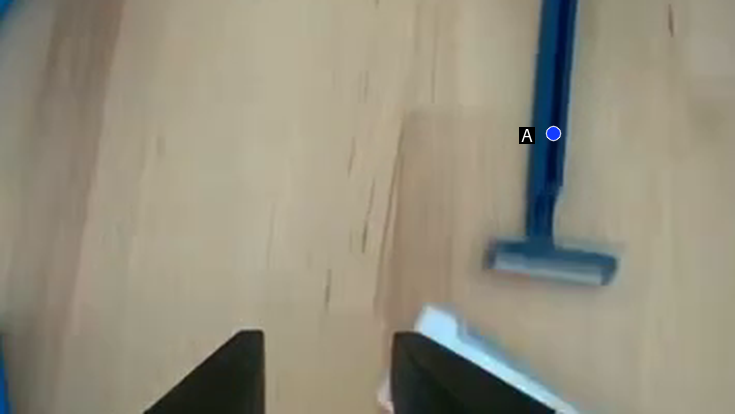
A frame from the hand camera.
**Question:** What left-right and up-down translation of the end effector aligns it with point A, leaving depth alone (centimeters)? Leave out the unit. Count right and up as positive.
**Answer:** (8.4, 1.6)

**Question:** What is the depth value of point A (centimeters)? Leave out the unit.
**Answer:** 22.2

